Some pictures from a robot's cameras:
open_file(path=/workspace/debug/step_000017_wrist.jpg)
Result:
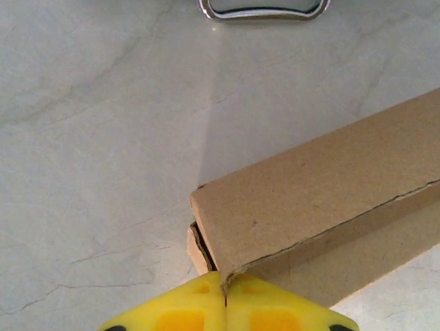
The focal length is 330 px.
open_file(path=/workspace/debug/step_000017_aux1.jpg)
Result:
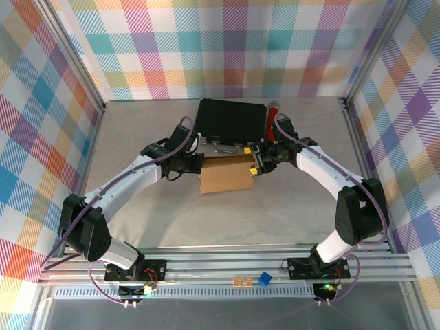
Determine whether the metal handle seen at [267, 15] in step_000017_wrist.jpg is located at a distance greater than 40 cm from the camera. no
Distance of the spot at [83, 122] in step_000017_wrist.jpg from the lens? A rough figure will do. 23 cm
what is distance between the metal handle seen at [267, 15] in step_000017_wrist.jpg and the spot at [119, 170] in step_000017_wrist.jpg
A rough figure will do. 16 cm
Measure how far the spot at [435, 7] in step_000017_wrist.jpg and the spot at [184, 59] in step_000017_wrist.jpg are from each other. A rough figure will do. 23 cm
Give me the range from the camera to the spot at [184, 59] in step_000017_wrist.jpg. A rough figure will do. 25 cm
